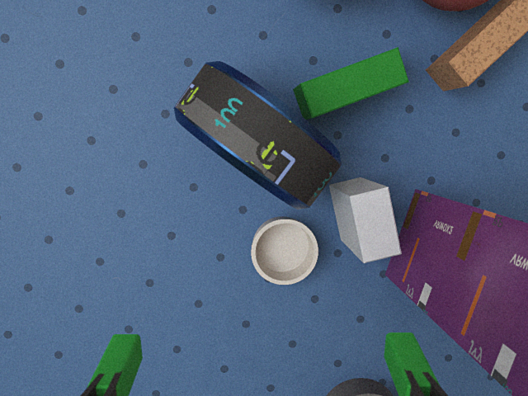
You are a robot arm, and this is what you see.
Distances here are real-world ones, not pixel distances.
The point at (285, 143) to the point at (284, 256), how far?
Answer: 0.106 m
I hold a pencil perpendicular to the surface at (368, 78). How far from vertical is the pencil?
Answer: 0 degrees
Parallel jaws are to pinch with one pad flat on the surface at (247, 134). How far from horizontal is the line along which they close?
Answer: 84 degrees
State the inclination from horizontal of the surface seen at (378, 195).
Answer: 1 degree
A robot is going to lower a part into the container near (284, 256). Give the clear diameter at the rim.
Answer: 0.034 m
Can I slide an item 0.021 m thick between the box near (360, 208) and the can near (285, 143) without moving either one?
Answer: no
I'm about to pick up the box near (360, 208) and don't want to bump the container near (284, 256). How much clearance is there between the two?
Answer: 0.017 m
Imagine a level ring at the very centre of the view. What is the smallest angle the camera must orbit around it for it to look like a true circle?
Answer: 8 degrees
